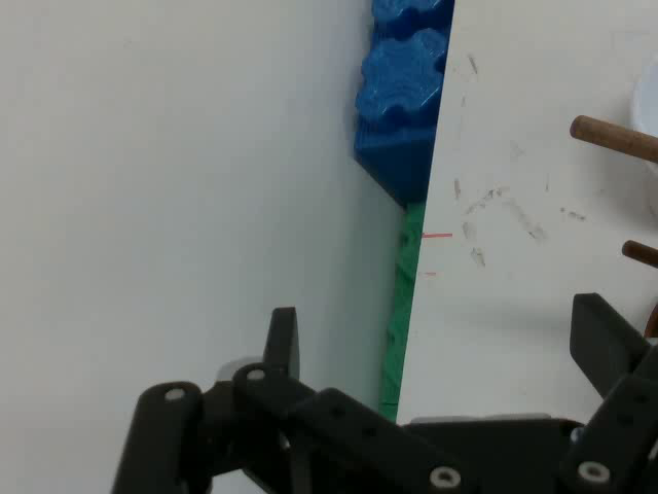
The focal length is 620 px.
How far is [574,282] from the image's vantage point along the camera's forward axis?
20.90 inches

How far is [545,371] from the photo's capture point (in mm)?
515

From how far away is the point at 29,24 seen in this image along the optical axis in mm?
428

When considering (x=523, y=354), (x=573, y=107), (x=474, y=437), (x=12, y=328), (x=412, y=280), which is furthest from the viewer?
(x=412, y=280)

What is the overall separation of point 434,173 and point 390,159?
16.7 centimetres

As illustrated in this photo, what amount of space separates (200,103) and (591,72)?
371 mm

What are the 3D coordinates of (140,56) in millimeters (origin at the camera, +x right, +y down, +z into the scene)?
(-154, -155, 510)

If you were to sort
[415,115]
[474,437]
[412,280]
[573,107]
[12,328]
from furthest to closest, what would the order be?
[412,280], [415,115], [573,107], [12,328], [474,437]

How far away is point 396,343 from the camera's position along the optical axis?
866 mm

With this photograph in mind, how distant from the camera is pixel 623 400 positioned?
0.11m

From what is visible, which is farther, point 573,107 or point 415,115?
point 415,115

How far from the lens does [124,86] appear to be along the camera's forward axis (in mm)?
497

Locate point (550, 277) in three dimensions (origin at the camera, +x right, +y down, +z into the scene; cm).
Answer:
(19.1, 2.7, 54.3)

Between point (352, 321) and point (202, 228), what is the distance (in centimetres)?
29.7

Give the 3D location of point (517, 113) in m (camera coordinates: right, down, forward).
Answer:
(0.187, -0.132, 0.622)

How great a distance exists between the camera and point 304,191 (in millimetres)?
713

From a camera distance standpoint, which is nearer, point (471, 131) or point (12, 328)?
point (12, 328)

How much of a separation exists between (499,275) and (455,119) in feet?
0.60

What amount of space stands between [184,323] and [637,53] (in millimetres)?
486

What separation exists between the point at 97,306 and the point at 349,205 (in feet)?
1.29

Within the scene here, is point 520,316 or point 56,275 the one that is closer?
point 56,275

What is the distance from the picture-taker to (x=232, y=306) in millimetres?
605

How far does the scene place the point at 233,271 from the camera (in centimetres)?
60.7
